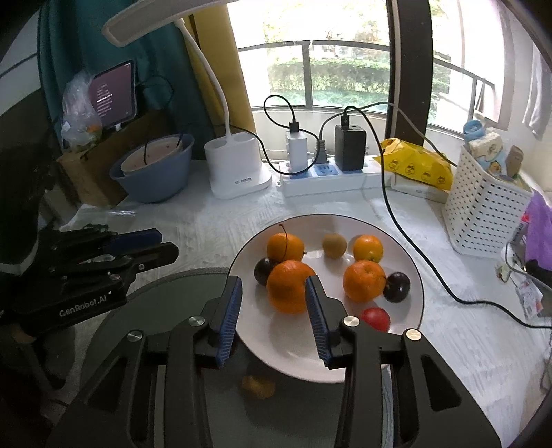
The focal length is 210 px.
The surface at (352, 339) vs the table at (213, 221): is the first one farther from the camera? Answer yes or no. No.
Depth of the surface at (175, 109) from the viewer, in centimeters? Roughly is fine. 38 cm.
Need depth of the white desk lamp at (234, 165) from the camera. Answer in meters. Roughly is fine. 0.34 m.
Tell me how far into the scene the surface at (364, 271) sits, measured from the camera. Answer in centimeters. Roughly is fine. 17 cm.
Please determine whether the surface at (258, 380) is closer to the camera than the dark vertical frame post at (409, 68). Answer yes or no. Yes.
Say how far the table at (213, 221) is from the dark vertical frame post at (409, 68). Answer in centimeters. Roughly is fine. 41 cm.
